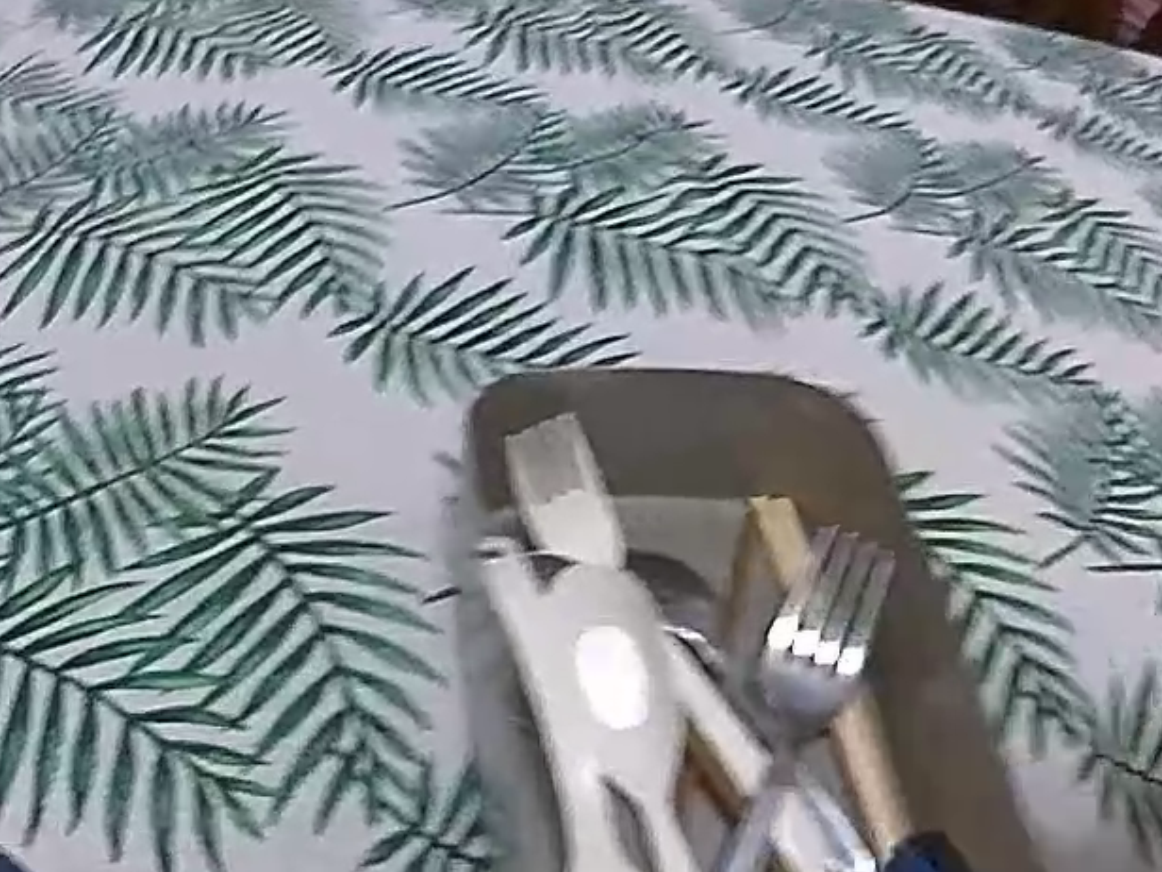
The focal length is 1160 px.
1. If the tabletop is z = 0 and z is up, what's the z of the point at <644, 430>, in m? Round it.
about 0.03 meters
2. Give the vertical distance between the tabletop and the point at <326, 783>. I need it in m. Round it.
about 0.00 meters
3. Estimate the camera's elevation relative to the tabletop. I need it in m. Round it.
about 0.27 meters
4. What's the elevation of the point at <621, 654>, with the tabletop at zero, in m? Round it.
about 0.02 meters
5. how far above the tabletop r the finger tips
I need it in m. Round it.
about 0.15 meters
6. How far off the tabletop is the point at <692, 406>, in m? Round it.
about 0.04 meters
